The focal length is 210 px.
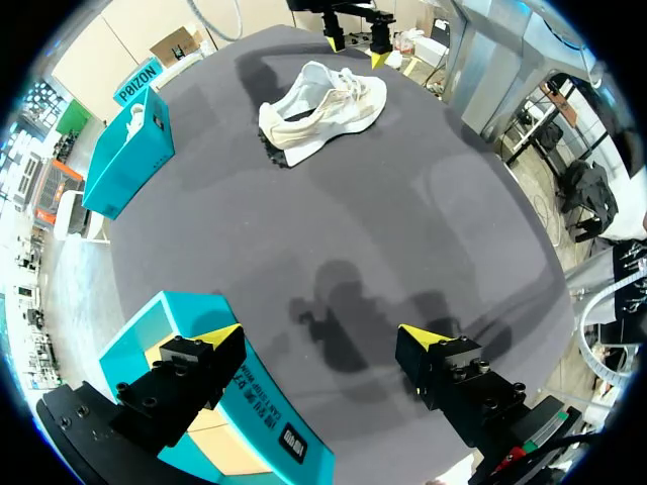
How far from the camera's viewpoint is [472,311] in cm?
28.2

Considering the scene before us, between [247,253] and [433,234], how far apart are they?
0.311m

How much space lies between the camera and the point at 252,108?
0.430 metres

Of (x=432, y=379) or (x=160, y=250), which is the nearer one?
(x=432, y=379)

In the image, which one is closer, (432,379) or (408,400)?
(432,379)

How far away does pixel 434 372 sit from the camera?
0.064 metres

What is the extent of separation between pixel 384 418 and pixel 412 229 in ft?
1.058

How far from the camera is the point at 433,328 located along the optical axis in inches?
11.21

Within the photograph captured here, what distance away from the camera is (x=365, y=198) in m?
0.344

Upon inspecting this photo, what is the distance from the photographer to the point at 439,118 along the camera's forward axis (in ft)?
1.208

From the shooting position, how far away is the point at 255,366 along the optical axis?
0.278m

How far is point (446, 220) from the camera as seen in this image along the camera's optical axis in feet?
1.051

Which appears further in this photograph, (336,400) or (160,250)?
(160,250)

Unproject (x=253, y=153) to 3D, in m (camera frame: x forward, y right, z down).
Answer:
(0.392, -0.140, -0.193)

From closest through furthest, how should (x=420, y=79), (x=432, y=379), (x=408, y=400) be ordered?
(x=432, y=379), (x=408, y=400), (x=420, y=79)

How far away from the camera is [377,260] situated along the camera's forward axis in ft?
1.049

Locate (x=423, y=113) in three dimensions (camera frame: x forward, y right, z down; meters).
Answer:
(0.375, 0.229, -0.302)

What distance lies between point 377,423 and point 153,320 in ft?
1.268

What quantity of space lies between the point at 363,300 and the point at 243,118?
47.8 cm

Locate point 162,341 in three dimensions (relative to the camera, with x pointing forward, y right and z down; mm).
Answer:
(310, -320, 188)

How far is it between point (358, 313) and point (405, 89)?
528 mm

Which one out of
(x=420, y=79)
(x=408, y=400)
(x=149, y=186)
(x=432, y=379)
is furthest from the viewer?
(x=420, y=79)

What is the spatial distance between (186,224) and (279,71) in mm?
506
